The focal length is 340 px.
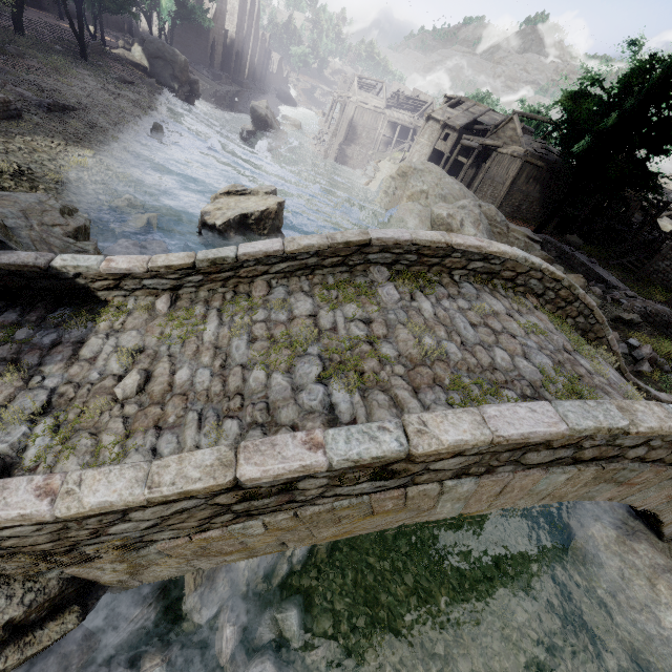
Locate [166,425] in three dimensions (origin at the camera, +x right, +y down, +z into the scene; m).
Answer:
(-1.95, 1.03, 3.86)

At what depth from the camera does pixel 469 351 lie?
186 inches

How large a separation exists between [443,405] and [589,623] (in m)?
6.71

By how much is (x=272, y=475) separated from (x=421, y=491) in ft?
5.21

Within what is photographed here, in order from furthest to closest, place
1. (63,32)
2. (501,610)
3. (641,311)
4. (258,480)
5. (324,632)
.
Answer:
(63,32) > (641,311) > (501,610) > (324,632) > (258,480)

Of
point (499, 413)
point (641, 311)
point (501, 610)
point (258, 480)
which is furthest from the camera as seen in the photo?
point (641, 311)

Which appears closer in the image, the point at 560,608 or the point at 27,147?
the point at 560,608

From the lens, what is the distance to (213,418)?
387cm

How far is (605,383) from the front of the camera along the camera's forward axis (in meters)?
5.14

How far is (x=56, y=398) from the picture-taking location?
4.12 meters

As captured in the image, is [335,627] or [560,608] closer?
[335,627]

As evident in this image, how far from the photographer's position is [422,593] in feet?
20.2

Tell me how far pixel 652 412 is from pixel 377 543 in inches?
202

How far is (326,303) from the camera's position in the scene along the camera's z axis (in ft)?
17.5

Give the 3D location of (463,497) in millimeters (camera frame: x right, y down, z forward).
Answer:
(1372, 1733, 3613)

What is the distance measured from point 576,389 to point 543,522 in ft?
17.9

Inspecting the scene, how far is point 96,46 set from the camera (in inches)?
1069

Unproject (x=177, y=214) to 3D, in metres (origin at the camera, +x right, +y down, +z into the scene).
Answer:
(-6.48, -4.97, 13.78)

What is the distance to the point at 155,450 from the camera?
363 centimetres

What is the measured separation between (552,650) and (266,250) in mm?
8735

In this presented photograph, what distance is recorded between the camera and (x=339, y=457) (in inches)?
108

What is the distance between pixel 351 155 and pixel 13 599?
52.5 meters

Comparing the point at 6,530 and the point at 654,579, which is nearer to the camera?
the point at 6,530
